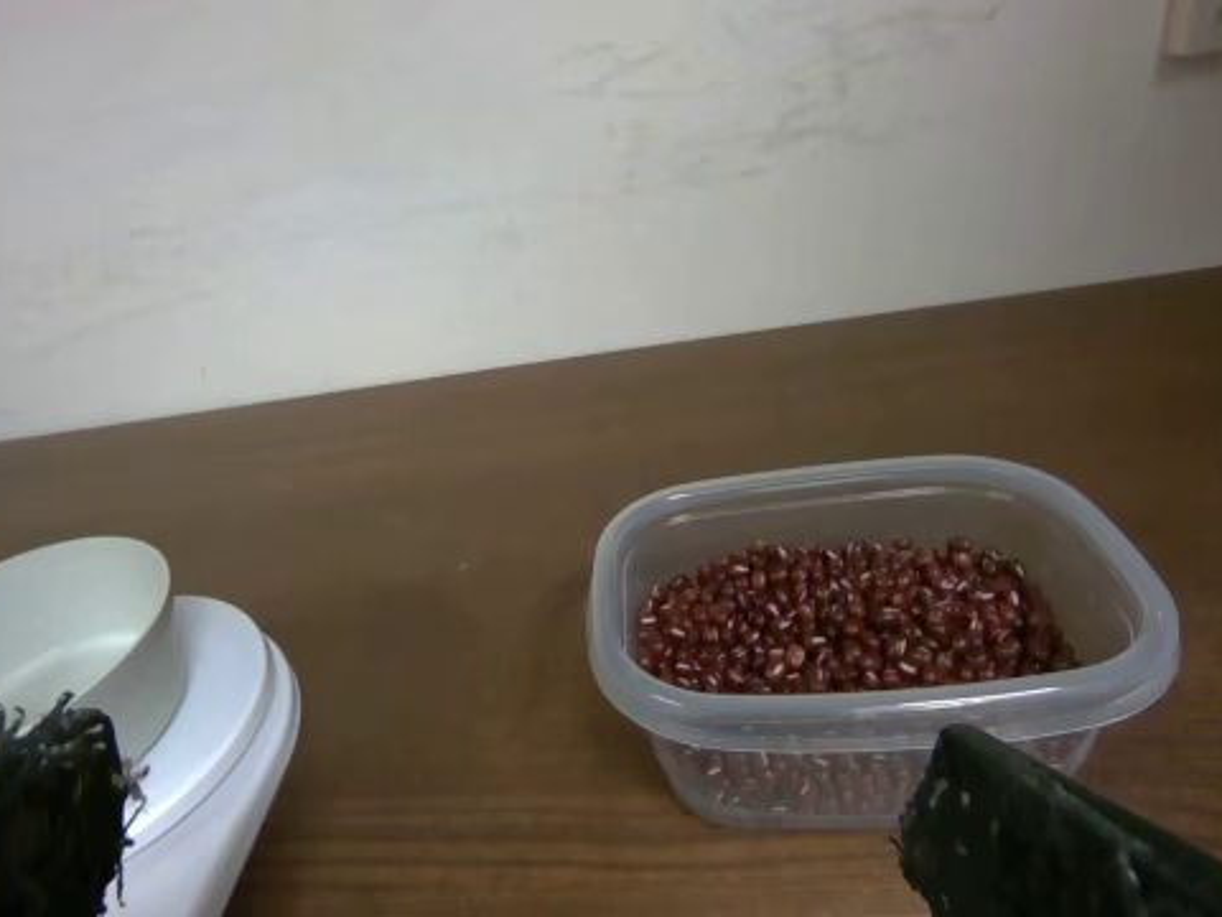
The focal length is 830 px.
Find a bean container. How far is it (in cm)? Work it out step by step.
Position in the image: (777, 760)
Opposite edges: (594, 673), (1174, 612)
Size in pixels = √((1174 − 594)² + (673 − 612)²) = 583 px
True size ≈ 15.6 cm
Distance = focal length × true size ÷ size in pixels = 830 × 15.6 ÷ 583 = 22.2 cm
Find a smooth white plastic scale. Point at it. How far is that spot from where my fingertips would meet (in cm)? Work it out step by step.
Where the fingertips would meet: at (528, 761), depth ≈ 9.5 cm
Smooth white plastic scale: at (217, 760), depth ≈ 28.5 cm
Forward = object depth − fingertip depth = 28.5 − 9.5 = 19.0 cm
Right of the fingertips ≈ -10.8 cm
Down from the fingertips ≈ 7.0 cm
Straight-line distance = √(forward² + right² + down²) = √(19.0² + (-10.8)² + 7.0²) = 22.9 cm
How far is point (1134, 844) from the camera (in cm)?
6.6
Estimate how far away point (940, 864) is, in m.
0.09
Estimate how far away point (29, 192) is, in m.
0.59
